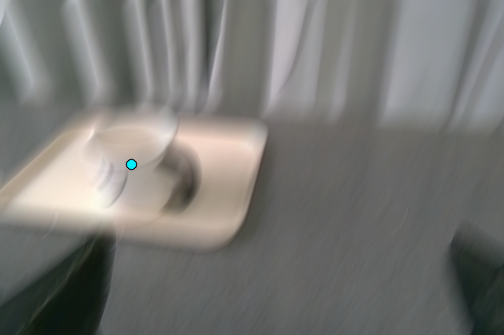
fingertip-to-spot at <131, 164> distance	343 millimetres
